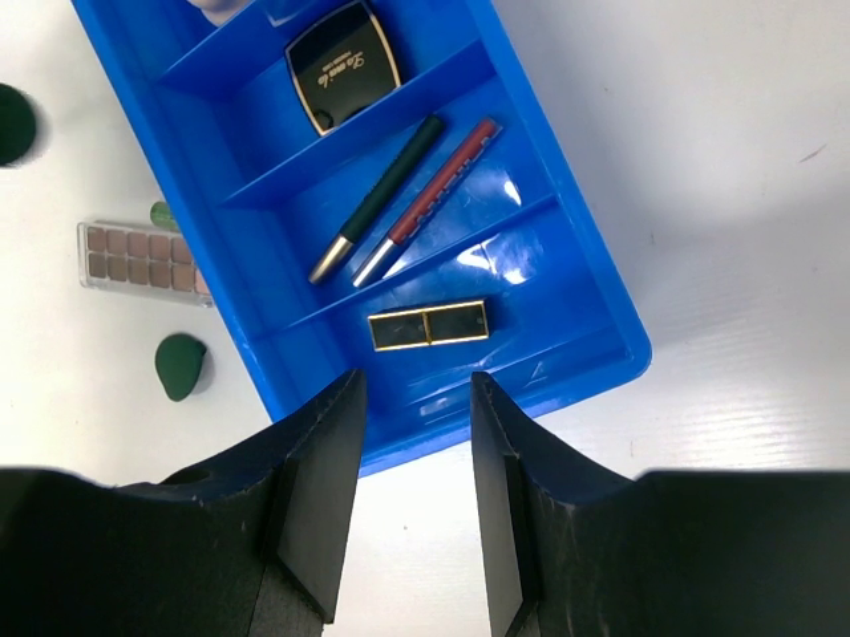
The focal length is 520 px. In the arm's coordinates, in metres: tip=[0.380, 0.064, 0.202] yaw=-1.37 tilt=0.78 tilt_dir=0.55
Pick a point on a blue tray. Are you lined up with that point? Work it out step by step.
Blue tray: pixel (558, 285)
Where the gripper would land if it went straight down: (522, 305)
Gap right in the picture ≈ 0.022 m
Gap up in the picture ≈ 0.012 m
Picture right, in the arm's axes = (cos(yaw), sin(yaw)) = (cos(-1.37), sin(-1.37)) = (0.199, -0.980)
Picture up, in the arm's axes = (-sin(yaw), cos(yaw)) = (0.980, 0.199)
Move = gap right × picture right + gap up × picture up = 0.022 × (0.199, -0.980) + 0.012 × (0.980, 0.199) = (0.016, -0.019) m
Target = tip + move = (0.380, 0.064) + (0.016, -0.019) = (0.396, 0.045) m
Length of the move = √(0.016² + (-0.019)²) = 0.025 m
Lined up (within 0.02 m)? 0.025 ≥ 0.02, so no
